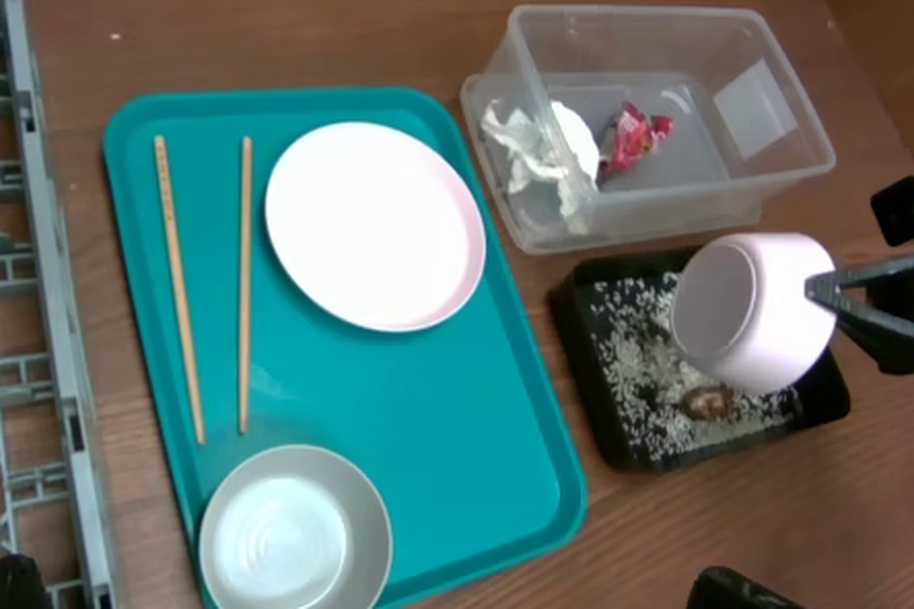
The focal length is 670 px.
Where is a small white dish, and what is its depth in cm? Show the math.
Location: (373, 210)
Endpoints: (293, 145), (458, 309)
Size in pixels = sqrt((458 - 293)**2 + (309 - 145)**2) = 233 px
True size ~ 18.5 cm
Depth = focal length * true size / size in pixels = 670 * 18.5 / 233 = 53.2 cm
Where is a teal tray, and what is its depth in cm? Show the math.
Location: (429, 404)
Endpoints: (283, 92), (408, 604)
Size in pixels = sqrt((408 - 283)**2 + (604 - 92)**2) = 527 px
True size ~ 41.1 cm
Depth = focal length * true size / size in pixels = 670 * 41.1 / 527 = 52.3 cm
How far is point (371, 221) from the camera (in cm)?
55.1
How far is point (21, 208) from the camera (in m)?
0.46
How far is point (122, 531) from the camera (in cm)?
42.3
